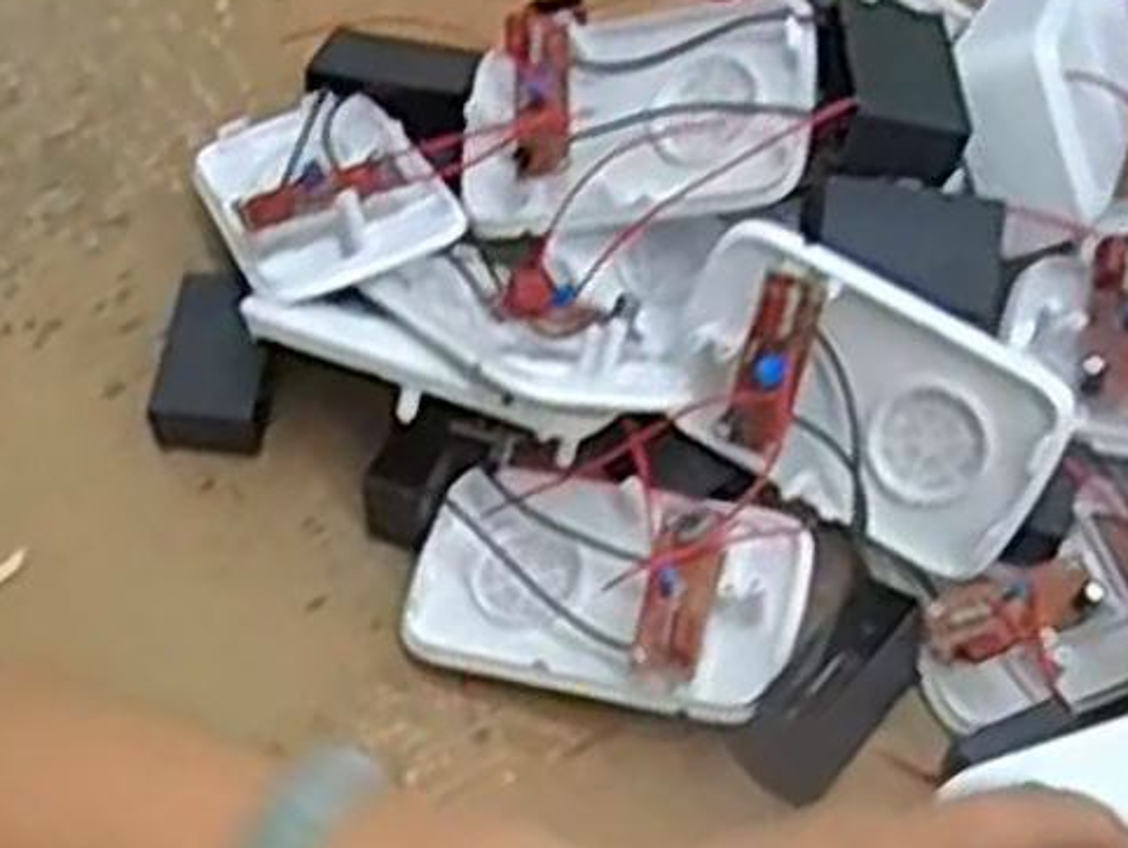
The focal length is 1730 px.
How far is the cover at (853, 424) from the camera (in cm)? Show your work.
Edge pixels: (690, 295), (1040, 501)
Physical size ≈ 9.9 cm
Size in the image = √((1040 − 690)² + (501 − 295)²) = 406 px
Distance from the camera = focal length × physical size / size in the image = 1730 × 9.9 / 406 = 42.2 cm
